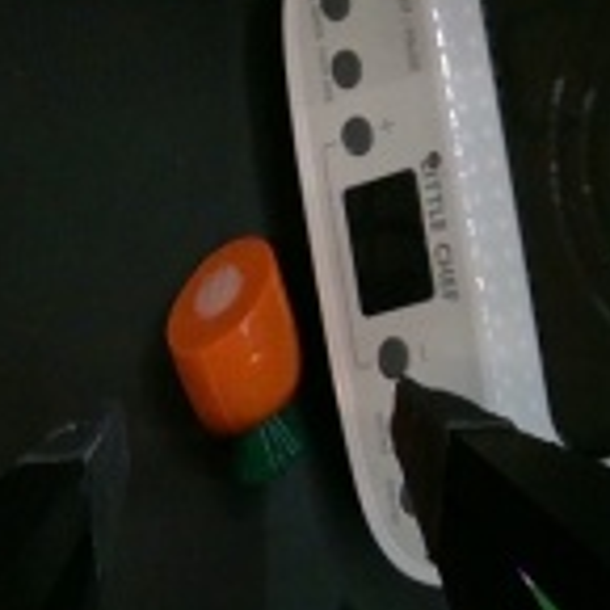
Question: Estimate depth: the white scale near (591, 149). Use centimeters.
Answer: 20.1 cm

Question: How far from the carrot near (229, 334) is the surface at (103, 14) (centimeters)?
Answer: 9.3 cm

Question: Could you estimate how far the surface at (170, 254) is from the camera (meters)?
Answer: 0.205 m

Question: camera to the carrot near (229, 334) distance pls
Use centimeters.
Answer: 17.7 cm

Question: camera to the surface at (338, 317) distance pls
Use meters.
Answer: 0.192 m

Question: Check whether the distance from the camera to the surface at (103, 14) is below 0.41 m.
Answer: yes

